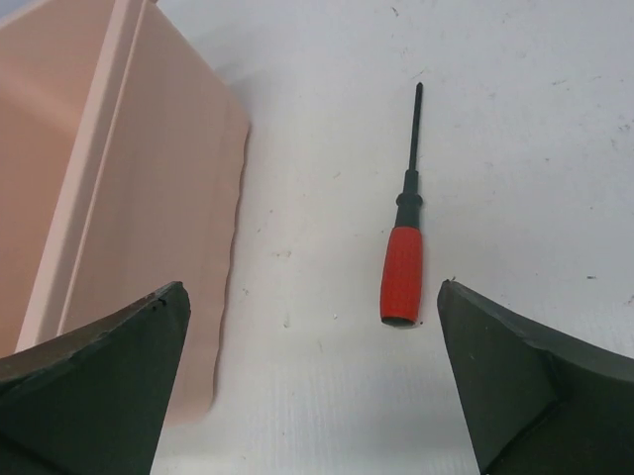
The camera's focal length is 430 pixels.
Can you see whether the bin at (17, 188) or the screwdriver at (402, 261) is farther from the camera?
bin
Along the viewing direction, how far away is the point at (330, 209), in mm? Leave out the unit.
298
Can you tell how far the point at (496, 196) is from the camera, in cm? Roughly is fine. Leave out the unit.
25
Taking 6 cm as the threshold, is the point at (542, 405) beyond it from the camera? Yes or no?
yes
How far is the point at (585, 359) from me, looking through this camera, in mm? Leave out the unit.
81
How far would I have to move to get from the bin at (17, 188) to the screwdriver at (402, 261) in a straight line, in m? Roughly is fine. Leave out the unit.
0.33
